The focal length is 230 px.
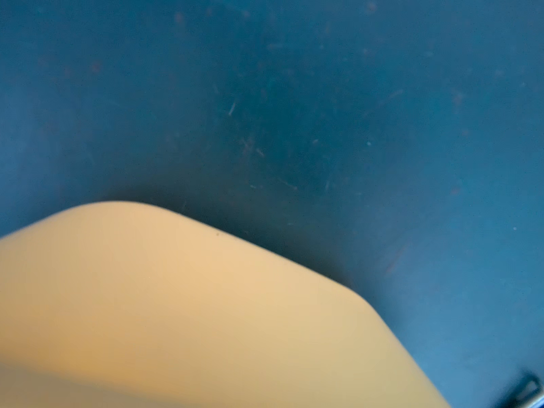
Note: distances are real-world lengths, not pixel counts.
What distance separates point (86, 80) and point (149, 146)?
0.02 metres

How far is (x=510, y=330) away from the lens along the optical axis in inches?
4.51

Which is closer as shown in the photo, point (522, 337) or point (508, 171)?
point (508, 171)

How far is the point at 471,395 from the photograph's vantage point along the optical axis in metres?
0.13

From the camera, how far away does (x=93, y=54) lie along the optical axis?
0.203 feet

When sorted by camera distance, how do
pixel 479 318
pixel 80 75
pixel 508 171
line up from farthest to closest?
pixel 479 318, pixel 508 171, pixel 80 75

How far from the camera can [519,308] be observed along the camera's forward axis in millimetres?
110

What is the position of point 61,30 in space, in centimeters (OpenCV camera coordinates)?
(-5.8, -4.5, 5.9)

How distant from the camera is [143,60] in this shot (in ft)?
0.21

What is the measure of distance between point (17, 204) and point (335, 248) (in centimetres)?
11.2

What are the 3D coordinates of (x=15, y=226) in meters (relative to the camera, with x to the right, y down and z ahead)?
(-0.089, 0.007, 0.076)

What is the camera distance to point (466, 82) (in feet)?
0.24

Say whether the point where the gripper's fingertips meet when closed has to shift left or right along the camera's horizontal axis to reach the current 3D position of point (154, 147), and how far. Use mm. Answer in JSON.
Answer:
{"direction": "left", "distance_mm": 34}

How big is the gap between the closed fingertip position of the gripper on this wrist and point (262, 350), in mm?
48

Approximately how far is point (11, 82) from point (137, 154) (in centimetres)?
3.8

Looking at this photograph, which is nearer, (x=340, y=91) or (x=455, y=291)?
(x=340, y=91)

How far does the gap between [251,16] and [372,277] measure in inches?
3.82

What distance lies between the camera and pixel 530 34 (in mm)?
72

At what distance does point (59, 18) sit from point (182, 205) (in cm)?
5.8

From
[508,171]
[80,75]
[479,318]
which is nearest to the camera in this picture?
[80,75]

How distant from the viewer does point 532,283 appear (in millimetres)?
105

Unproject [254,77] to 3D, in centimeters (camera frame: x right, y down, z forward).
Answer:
(-0.5, -3.6, 6.8)

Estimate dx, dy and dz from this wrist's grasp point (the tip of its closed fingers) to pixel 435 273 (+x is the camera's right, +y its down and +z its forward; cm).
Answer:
(7.2, -2.1, 0.2)

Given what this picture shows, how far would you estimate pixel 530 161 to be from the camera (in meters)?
0.09

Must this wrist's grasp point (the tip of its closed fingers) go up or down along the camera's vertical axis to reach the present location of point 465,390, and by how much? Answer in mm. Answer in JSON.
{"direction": "down", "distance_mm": 44}

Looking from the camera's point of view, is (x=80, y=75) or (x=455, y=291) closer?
(x=80, y=75)
